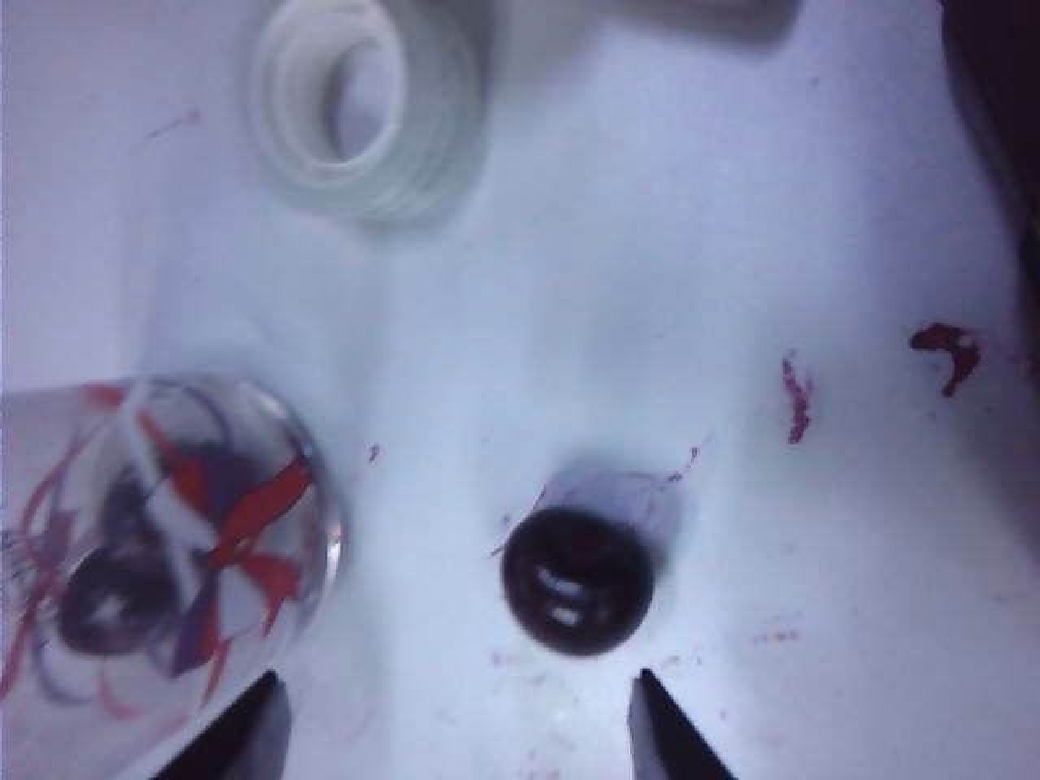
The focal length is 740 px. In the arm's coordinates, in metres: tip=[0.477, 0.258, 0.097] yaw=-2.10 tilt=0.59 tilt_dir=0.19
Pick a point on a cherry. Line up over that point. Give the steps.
Cherry: at (576, 579)
Going straight down, the gripper lands at: (567, 577)
Gap right in the image ≈ 0.001 m
Gap up in the image ≈ 0.000 m
Image right, in the arm's axes = (cos(yaw), sin(yaw)) = (cos(-2.10), sin(-2.10)) = (-0.505, -0.863)
Image up, in the arm's axes = (-sin(yaw), cos(yaw)) = (0.863, -0.505)
Move = gap right × image right + gap up × image up = 0.001 × (-0.505, -0.863) + 0.000 × (0.863, -0.505) = (-0.001, -0.001) m
Target = tip + move = (0.477, 0.258) + (-0.001, -0.001) = (0.476, 0.257) m
Length of the move = √((-0.001)² + (-0.001)²) = 0.001 m
Lined up before the move (within 0.02 m)? 0.001 < 0.02, so yes
